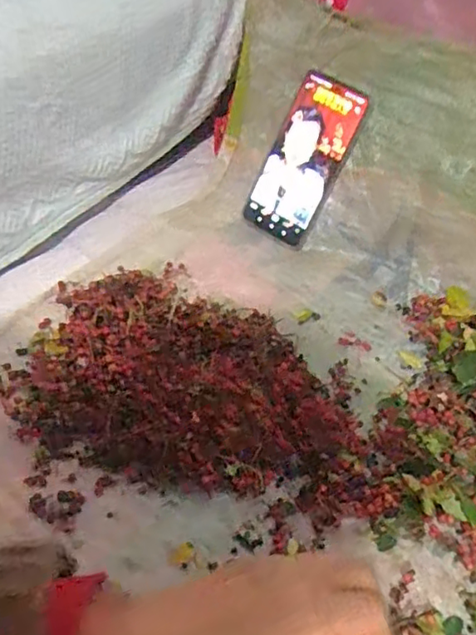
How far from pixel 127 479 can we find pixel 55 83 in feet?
1.07

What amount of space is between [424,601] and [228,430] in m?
0.17

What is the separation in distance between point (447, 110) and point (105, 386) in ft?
1.26

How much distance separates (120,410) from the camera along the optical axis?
437mm

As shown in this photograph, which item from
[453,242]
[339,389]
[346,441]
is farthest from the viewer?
[453,242]

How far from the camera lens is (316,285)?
59.3 centimetres

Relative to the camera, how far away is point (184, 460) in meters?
0.42

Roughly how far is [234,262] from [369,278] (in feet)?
0.45

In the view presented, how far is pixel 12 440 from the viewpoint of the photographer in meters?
0.42

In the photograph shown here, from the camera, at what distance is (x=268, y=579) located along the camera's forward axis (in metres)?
0.25

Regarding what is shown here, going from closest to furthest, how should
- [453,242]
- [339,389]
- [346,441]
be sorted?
[346,441] < [339,389] < [453,242]

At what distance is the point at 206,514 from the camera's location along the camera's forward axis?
0.40 m

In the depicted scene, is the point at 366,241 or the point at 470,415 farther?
the point at 366,241

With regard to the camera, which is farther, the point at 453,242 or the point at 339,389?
the point at 453,242

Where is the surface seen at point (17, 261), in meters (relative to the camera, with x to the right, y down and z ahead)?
(-0.197, -0.050, 0.552)

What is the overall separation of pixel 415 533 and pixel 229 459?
0.14 m

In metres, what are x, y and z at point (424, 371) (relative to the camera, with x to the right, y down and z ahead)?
(0.162, 0.046, 0.514)

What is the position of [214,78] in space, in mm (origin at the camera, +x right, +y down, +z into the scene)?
(-25, -258, 667)

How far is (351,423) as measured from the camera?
456 millimetres

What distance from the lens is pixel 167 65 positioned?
62.1cm

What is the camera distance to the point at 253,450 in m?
0.42

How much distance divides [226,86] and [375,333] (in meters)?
0.33

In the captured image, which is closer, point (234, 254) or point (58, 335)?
point (58, 335)
